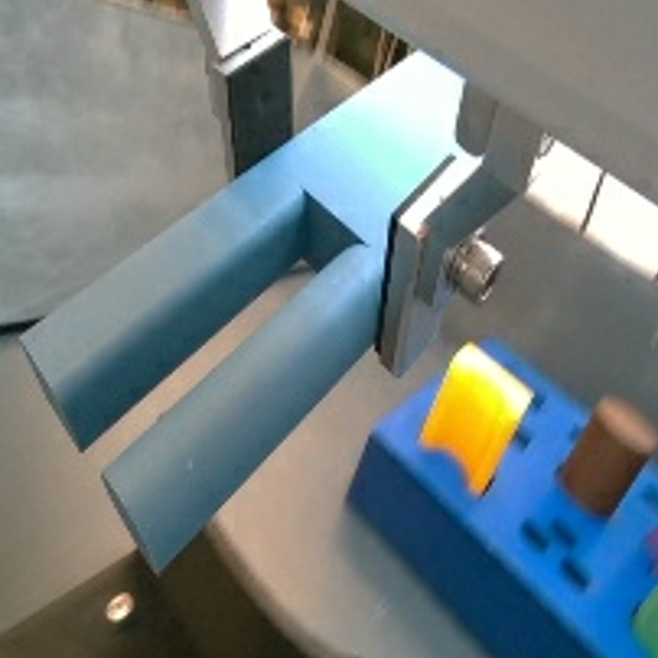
Query: Estimate how far from the lens pixel (262,122) is. Measure in centimetres.
Result: The depth is 14.7 centimetres.
Query: depth from camera for pixel (379,190)
Measure in centimetres.
Result: Estimated at 13.8 centimetres.
Query: Give the depth of pixel (154,96) relative to the camera. Measure in centimetres.
Result: About 46.8 centimetres.
